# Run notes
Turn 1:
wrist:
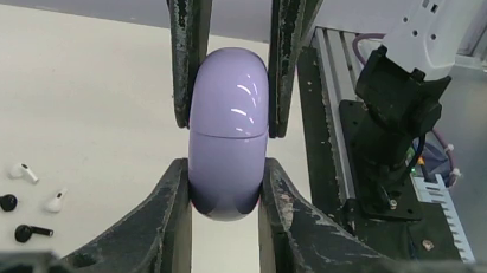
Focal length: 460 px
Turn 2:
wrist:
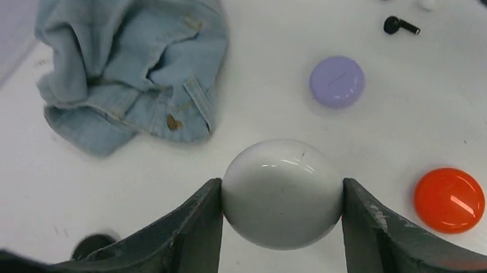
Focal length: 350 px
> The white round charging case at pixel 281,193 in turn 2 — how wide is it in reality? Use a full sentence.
The white round charging case at pixel 281,193 in turn 2 measures 47 mm across.
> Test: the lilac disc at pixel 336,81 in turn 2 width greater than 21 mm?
yes
